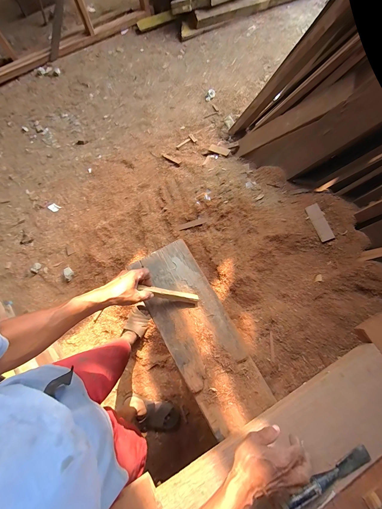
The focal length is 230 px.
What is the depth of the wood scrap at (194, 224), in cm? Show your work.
Edges: (177, 228), (207, 219)
Real size ≈ 15.8 cm
Size in the image = sqrt((207 - 177)^2 + (228 - 219)^2) = 31 px
Distance from the camera = focal length * real size / size in the image = 230 * 15.8 / 31 = 117.2 cm
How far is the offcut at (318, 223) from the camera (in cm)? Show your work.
Edges: (310, 205), (328, 241)
Real size ≈ 15.7 cm
Size in the image = sqrt((328 - 310)^2 + (241 - 205)^2) = 40 px
Distance from the camera = focal length * real size / size in the image = 230 * 15.7 / 40 = 90.3 cm
